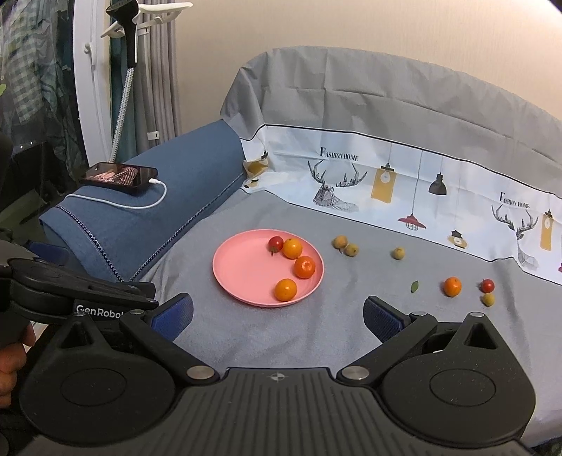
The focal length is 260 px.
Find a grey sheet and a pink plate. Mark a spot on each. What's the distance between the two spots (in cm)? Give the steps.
Grey sheet: at (322, 330), depth ≈ 38.3 cm
Pink plate: at (244, 268), depth ≈ 48.1 cm
Offset across the image ≈ 15.6 cm
Depth offset = 48.1 − 38.3 = 9.8 cm
Total distance = √(offset across the image² + depth offset²) = √(15.6² + 9.8²) = 18.4 cm
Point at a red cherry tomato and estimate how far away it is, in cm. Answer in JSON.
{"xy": [487, 285], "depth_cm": 42.9}
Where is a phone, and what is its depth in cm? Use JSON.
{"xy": [118, 176], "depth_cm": 40.8}
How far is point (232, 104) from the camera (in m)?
0.780
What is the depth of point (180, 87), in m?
1.010
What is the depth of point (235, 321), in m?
0.388
